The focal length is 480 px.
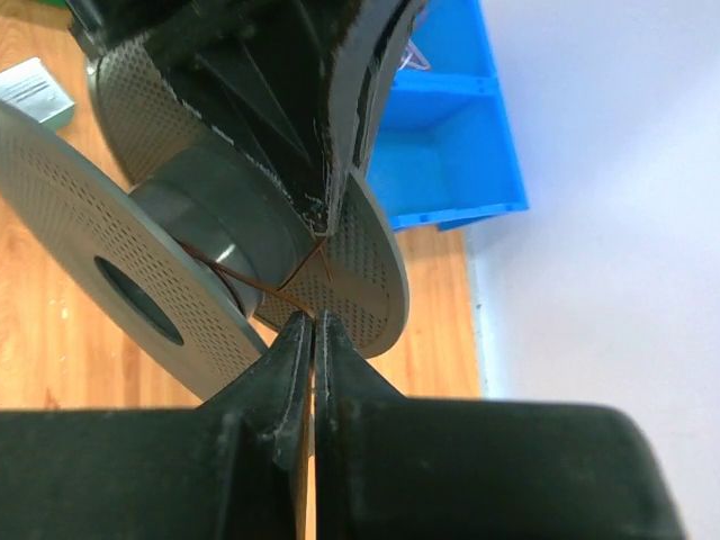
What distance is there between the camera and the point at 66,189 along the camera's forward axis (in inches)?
5.88

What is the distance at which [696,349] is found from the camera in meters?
0.49

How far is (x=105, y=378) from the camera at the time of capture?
0.40 m

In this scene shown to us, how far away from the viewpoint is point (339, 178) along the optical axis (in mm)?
149

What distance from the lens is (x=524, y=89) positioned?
647 millimetres

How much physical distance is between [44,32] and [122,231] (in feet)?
1.30

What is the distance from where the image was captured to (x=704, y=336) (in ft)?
1.60

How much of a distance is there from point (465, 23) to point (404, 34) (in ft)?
1.80

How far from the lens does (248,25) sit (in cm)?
11.9

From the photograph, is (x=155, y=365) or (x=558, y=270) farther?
(x=558, y=270)

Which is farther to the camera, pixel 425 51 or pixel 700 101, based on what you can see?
pixel 425 51

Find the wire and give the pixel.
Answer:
[236,276]

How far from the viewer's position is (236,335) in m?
0.15

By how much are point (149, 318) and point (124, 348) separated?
0.753ft

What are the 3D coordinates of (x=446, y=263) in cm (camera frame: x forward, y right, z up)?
(65.7, 11.2, 0.8)

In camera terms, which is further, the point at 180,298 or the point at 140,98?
the point at 140,98

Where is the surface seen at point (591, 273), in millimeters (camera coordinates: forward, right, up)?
(576, 261, -4)
